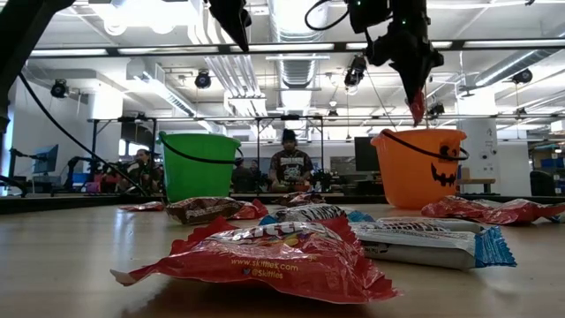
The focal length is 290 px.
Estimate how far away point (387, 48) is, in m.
0.458
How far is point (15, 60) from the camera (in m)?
0.410
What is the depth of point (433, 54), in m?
0.547
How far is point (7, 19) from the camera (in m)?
0.399
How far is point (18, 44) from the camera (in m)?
0.404
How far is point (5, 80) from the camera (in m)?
0.408
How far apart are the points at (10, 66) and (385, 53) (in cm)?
60.2
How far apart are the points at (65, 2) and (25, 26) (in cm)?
8.5
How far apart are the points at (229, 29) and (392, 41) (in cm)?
28.6
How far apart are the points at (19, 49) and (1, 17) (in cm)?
4.3
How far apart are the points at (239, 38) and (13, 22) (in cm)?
32.5
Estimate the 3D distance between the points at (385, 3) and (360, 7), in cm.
4.4
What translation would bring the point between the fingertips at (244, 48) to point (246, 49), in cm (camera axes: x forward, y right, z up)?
1.0, 0.2, 0.2
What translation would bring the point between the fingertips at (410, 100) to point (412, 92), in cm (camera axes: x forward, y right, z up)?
-1.1, -0.2, 1.2
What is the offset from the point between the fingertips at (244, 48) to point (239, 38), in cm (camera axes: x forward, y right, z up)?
-1.9, -0.7, 1.1
